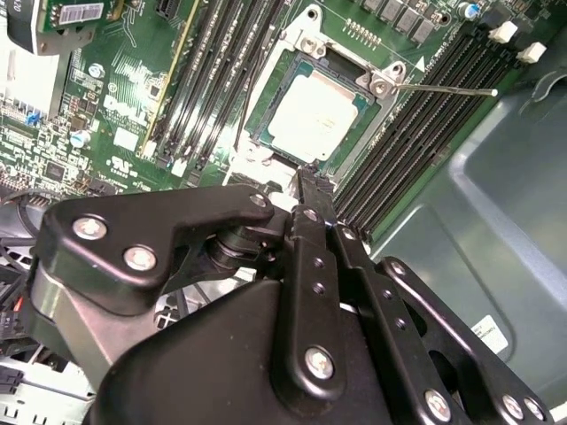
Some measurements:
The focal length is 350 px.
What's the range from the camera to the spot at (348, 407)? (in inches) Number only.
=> 2.6
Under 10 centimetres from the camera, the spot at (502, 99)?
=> nope
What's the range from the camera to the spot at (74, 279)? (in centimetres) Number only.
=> 6.7
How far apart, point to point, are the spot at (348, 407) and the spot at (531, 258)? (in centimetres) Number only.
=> 12.7
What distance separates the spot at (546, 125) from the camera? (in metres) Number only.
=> 0.174
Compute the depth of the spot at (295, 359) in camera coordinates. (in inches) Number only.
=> 2.5
